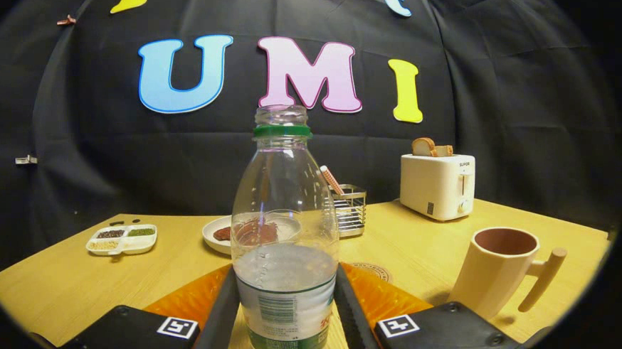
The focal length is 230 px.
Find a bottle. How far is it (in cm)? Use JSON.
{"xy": [282, 217], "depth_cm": 10.5}
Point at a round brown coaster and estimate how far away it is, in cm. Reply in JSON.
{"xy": [378, 269], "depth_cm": 28.1}
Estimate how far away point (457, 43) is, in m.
0.793
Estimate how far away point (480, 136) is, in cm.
79.1
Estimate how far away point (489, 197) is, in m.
0.750
